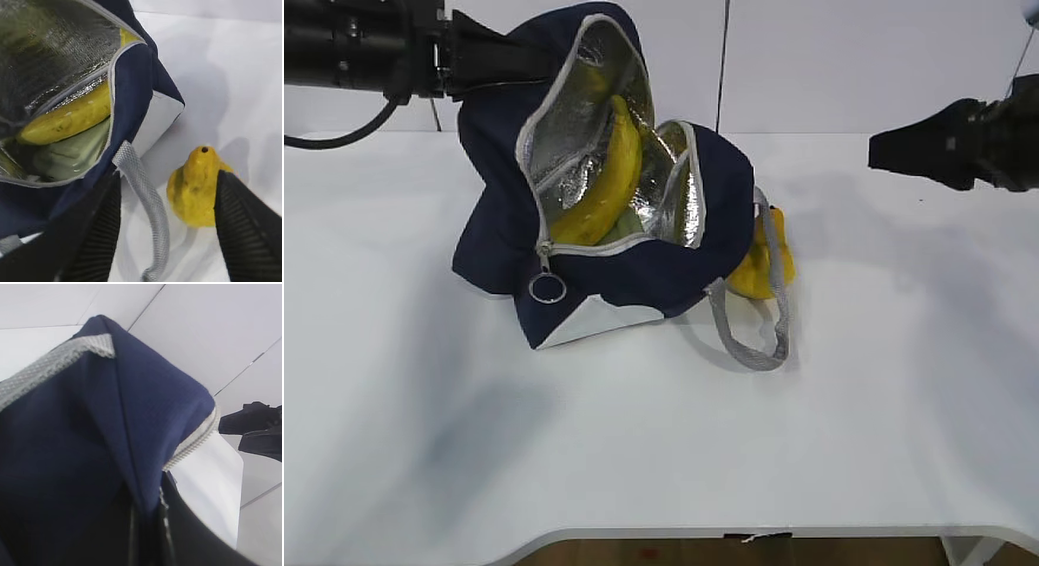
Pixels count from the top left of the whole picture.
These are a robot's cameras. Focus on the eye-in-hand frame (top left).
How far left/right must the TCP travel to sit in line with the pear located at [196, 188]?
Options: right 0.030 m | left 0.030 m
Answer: right 0.030 m
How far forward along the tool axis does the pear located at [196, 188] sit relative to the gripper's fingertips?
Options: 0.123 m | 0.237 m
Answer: 0.123 m
